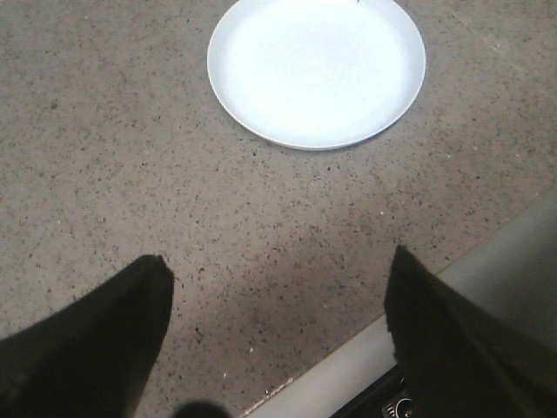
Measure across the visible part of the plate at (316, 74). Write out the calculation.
Physical size ≈ 17.9 cm
Edges: (208, 74), (424, 74)
Size in pixels = 424 − 208 = 216 px
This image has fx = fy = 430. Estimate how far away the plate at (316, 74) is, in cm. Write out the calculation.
Depth = focal length × physical size / size in pixels = 430 × 17.9 / 216 = 35.6 cm
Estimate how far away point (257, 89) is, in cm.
36.7
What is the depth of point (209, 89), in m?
0.37
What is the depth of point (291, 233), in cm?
31.8
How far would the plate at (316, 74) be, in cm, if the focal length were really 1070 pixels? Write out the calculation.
Depth = focal length × physical size / size in pixels = 1070 × 17.9 / 216 = 88.7 cm
